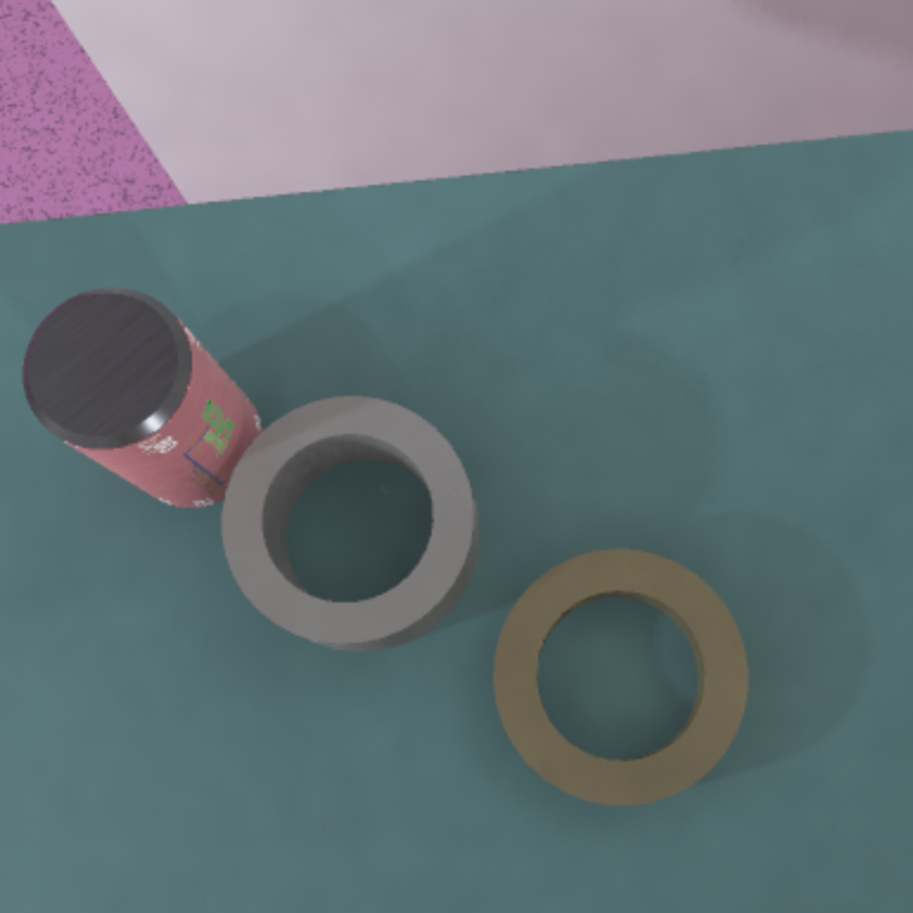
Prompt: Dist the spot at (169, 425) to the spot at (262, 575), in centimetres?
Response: 8.5

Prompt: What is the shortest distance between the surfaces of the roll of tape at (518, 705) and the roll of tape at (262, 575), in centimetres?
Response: 2.6

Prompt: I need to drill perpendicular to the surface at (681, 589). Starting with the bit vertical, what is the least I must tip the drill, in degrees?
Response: 0

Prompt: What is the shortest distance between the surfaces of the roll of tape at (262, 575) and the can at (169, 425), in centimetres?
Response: 0.7

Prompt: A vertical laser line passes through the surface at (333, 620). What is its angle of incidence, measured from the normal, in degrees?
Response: 0

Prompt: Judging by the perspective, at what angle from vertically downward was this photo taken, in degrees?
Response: 15

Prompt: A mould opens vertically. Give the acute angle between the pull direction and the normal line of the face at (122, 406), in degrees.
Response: 0

